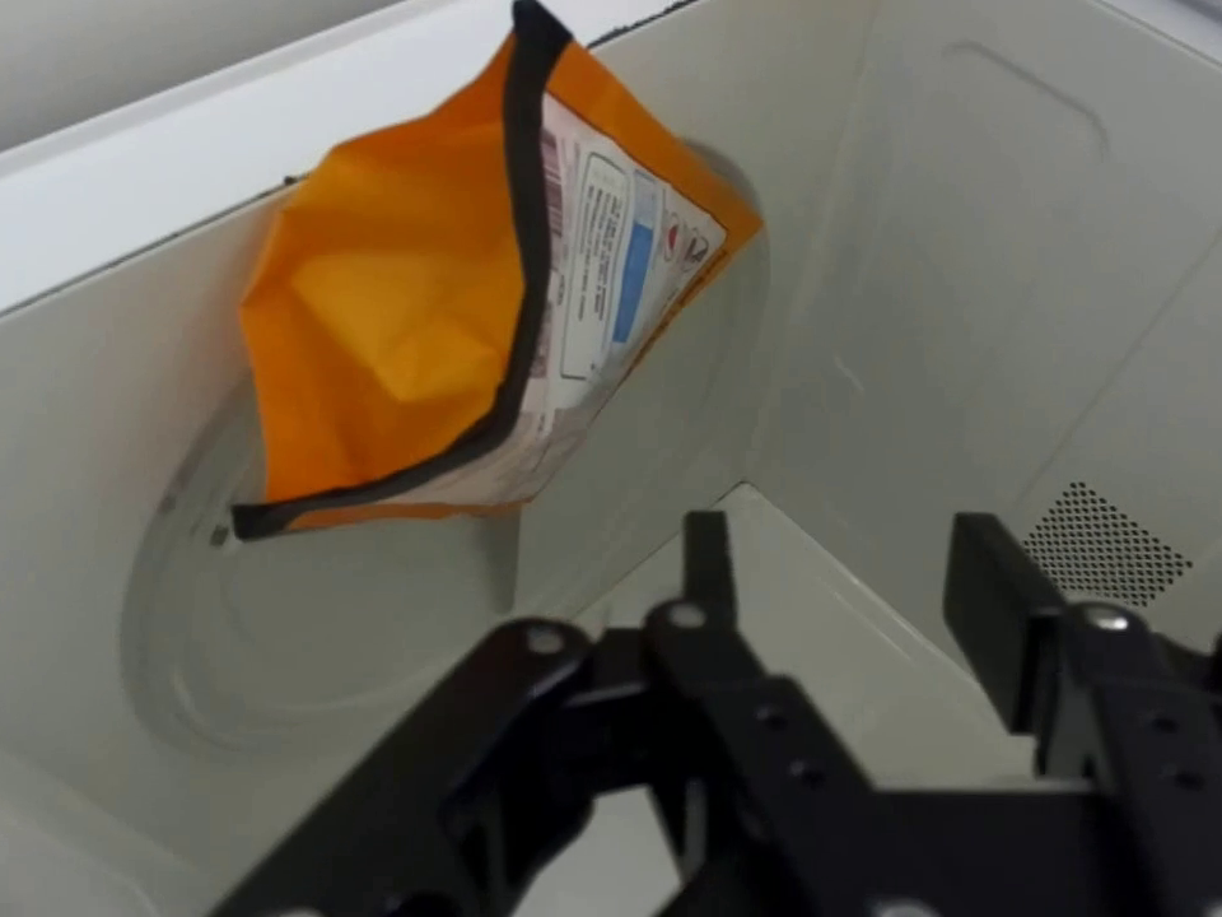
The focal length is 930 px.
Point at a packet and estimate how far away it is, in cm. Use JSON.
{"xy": [502, 233], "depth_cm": 21.4}
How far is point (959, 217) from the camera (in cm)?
34.3
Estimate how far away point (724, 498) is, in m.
0.53
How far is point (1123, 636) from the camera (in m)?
0.12
